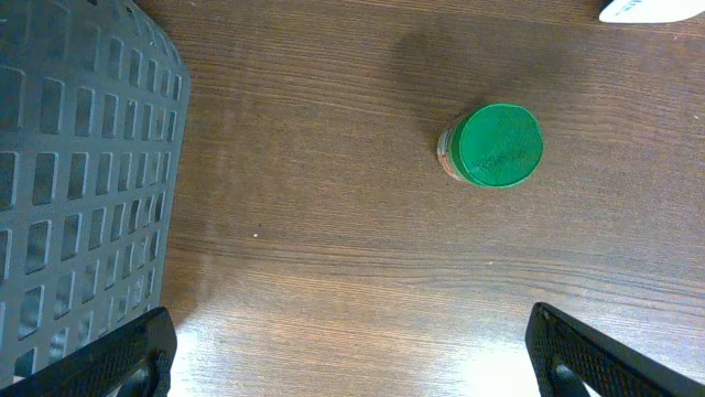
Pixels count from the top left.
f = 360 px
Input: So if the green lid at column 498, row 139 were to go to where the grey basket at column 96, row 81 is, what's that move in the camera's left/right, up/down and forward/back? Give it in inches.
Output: left: 10.4 / up: 0.9 / back: 2.6
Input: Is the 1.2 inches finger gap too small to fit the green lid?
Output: yes
